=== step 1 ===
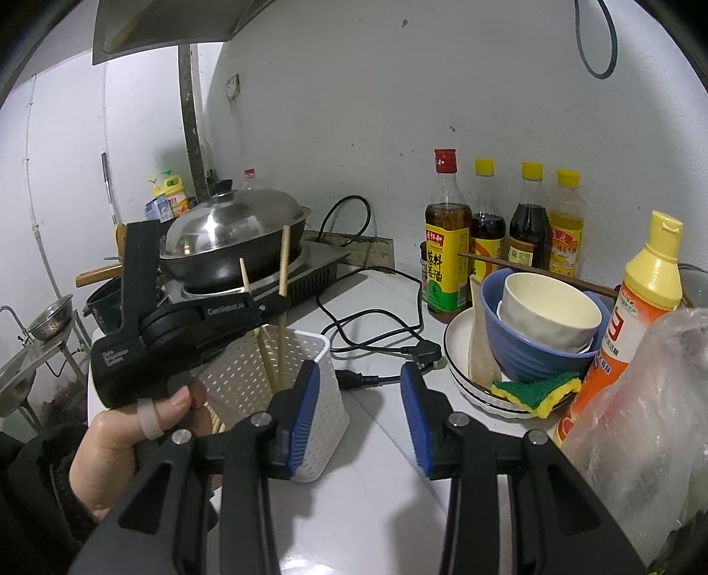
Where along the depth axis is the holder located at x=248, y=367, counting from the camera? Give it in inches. 9.7 inches
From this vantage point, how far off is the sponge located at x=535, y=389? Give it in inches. 7.6 inches
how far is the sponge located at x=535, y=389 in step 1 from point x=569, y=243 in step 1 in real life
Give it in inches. 9.2 inches
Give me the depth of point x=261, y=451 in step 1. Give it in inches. 2.6 inches
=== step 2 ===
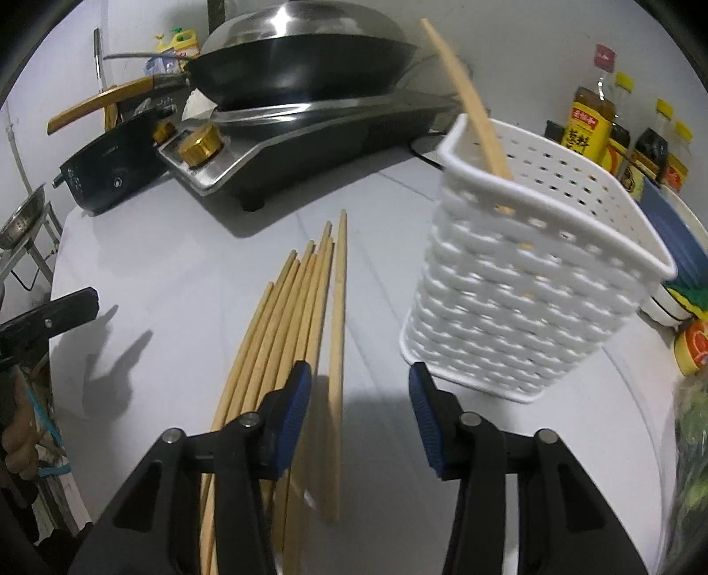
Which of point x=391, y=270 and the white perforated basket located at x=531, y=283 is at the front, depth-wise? The white perforated basket located at x=531, y=283
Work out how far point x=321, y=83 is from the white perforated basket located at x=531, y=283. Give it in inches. 10.9 inches
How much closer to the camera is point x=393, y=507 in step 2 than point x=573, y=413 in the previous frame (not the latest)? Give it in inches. 2.6 inches
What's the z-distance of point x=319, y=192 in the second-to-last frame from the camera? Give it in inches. 25.9 inches
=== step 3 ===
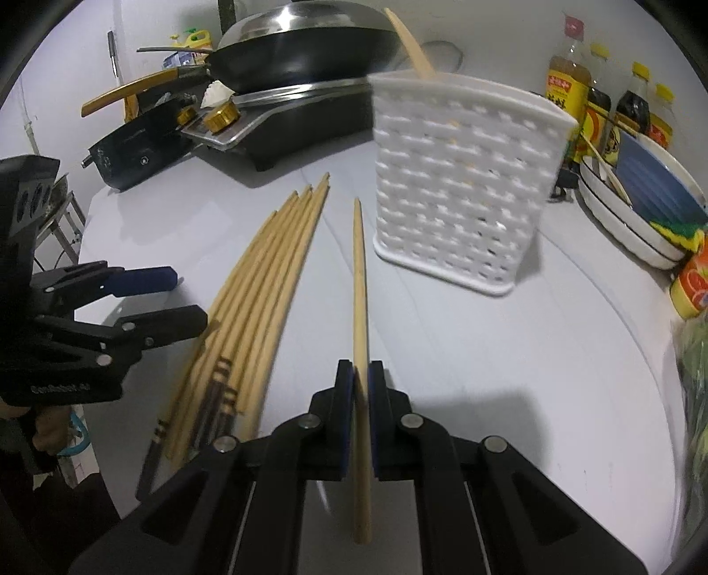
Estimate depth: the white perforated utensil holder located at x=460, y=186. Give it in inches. 4.6 inches
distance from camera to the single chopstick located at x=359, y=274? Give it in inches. 6.7 inches
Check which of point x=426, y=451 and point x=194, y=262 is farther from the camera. Point x=194, y=262
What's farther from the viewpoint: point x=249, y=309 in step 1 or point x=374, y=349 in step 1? Point x=374, y=349 in step 1
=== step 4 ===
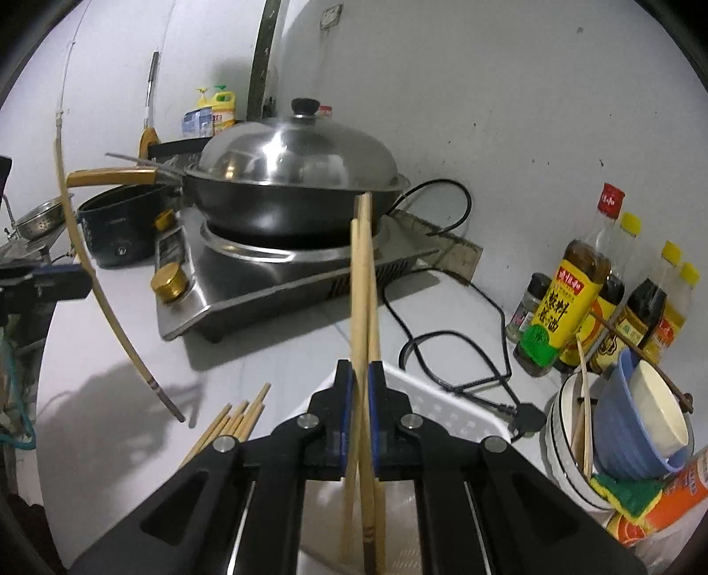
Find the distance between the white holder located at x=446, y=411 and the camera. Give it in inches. 5.1 inches
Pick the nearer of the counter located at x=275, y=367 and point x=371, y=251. Point x=371, y=251
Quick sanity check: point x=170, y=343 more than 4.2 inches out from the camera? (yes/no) Yes
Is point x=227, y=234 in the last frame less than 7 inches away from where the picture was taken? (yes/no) No
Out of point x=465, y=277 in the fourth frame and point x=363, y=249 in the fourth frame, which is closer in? Point x=363, y=249 in the fourth frame
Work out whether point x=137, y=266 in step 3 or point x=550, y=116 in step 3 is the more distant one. Point x=137, y=266 in step 3
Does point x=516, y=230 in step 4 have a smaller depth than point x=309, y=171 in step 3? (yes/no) No
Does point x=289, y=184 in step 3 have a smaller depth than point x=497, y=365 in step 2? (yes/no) No
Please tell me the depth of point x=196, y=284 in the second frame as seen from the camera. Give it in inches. 7.5 inches
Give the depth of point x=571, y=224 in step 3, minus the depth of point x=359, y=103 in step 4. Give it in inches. -13.2 inches
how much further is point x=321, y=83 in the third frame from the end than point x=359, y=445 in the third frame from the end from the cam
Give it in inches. 3.7 inches
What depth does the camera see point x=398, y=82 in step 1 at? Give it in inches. 15.2 inches
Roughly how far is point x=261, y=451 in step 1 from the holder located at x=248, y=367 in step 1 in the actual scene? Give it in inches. 7.9 inches
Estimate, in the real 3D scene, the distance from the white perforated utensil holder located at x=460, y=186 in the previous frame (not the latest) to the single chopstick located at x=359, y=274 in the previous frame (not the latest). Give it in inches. 3.3 inches
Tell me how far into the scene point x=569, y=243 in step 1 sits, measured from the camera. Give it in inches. 11.5 inches
